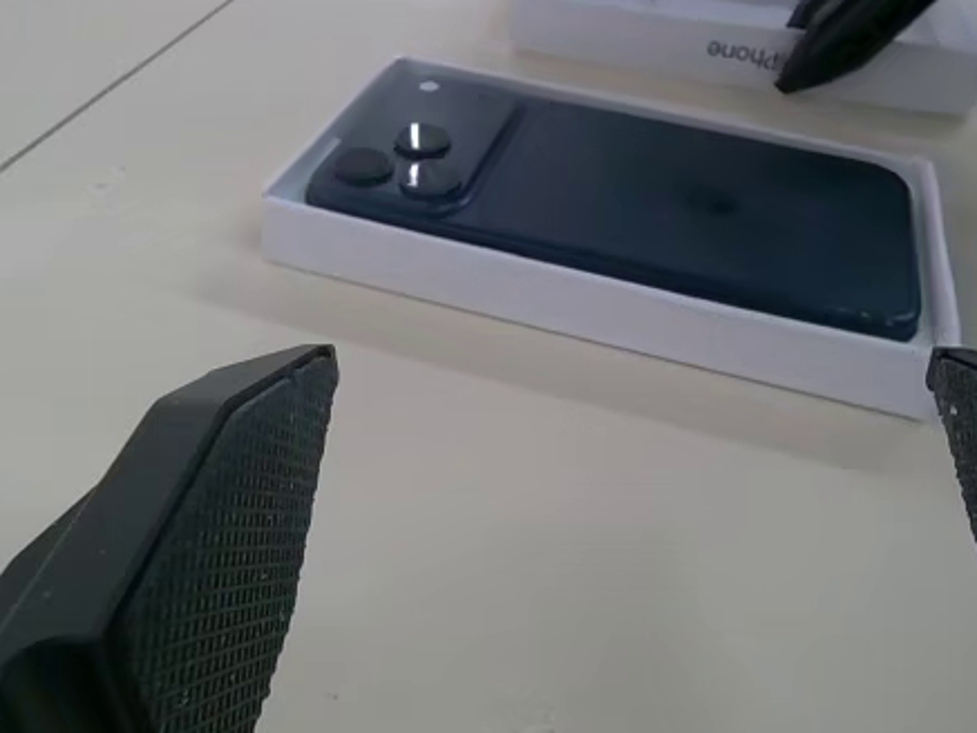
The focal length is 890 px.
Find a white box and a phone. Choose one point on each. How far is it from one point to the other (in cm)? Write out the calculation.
White box: pixel (864, 369), depth ≈ 21.0 cm
Phone: pixel (448, 146), depth ≈ 25.0 cm
Difference across the image ≈ 12.0 cm
Depth difference = 25.0 - 21.0 = 4.0 cm
Distance = √(difference across the image² + depth difference²) = √(12.0² + 4.0²) = 12.6 cm
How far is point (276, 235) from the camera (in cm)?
23.3
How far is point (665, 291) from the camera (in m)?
0.221
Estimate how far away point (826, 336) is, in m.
0.207
